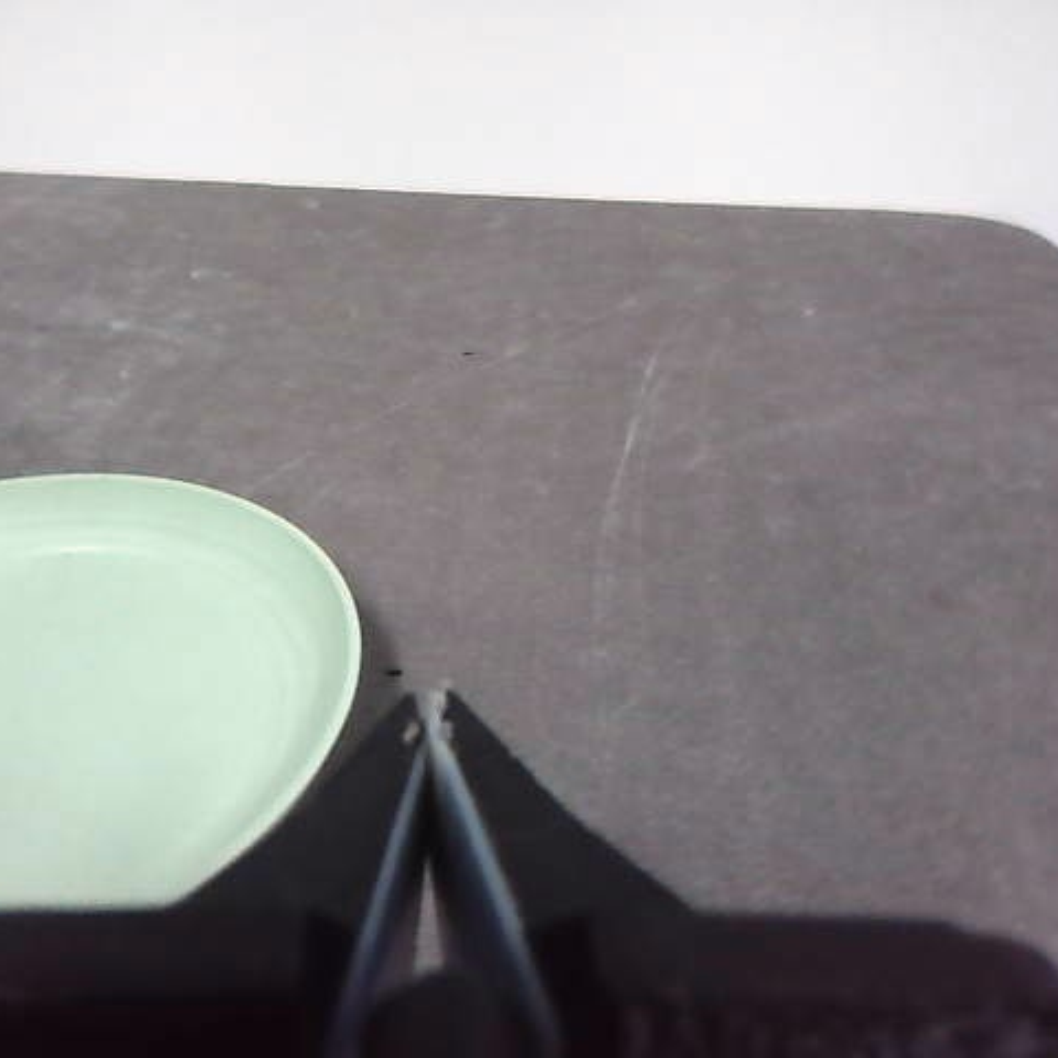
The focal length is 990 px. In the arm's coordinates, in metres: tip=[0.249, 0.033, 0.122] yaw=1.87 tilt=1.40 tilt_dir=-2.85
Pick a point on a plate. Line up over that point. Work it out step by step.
Plate: pixel (27, 693)
Where the gripper would land: below the image
Error right in the image ≈ -0.115 m
Error up in the image ≈ 0.126 m
Image right, in the arm's axes = (cos(yaw), sin(yaw)) = (cos(1.87), sin(1.87)) = (-0.295, 0.956)
Image up, in the arm's axes = (-sin(yaw), cos(yaw)) = (-0.956, -0.295)
Move = error right × image right + error up × image up = -0.115 × (-0.295, 0.956) + 0.126 × (-0.956, -0.295) = (-0.087, -0.147) m
Goal = tip + move = (0.249, 0.033) + (-0.087, -0.147) = (0.162, -0.114) m
Length of the move = √((-0.087)² + (-0.147)²) = 0.171 m
Lined up already (within 0.02 m)? 0.171 ≥ 0.02, so no
